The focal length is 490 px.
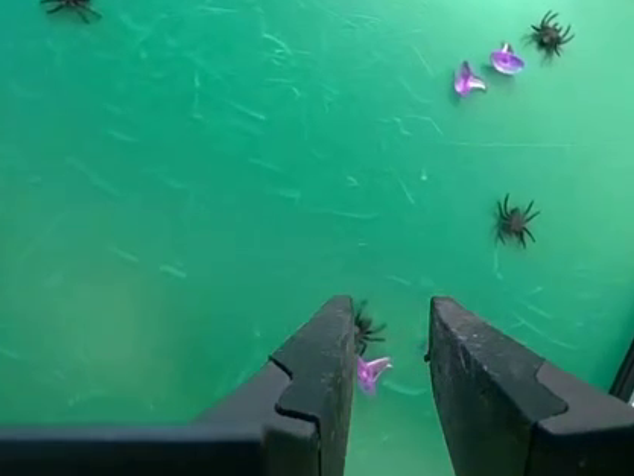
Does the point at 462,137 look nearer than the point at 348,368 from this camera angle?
No

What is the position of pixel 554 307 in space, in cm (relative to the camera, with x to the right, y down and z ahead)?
(15.1, 4.4, 30.3)

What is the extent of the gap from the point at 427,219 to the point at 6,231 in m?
0.230

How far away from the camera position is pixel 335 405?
7.1cm

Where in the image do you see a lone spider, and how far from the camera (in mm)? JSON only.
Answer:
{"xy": [516, 221], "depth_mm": 310}

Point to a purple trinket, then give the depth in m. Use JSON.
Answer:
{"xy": [370, 373], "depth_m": 0.279}

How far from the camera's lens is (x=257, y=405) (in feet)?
0.207

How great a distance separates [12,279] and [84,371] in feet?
0.195

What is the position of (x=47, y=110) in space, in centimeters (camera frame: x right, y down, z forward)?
(-14.6, -6.9, 28.1)

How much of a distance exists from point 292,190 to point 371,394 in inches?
4.91

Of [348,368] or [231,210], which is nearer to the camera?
[348,368]

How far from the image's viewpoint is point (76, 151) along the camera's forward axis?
27.9 cm

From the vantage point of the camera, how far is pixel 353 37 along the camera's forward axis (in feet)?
1.040

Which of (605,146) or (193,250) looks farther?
(605,146)

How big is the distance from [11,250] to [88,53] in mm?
116

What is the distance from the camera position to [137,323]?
10.51 inches

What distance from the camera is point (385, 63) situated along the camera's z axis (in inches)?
12.48

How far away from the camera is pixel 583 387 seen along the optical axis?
0.064 metres

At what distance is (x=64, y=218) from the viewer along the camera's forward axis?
0.272 m
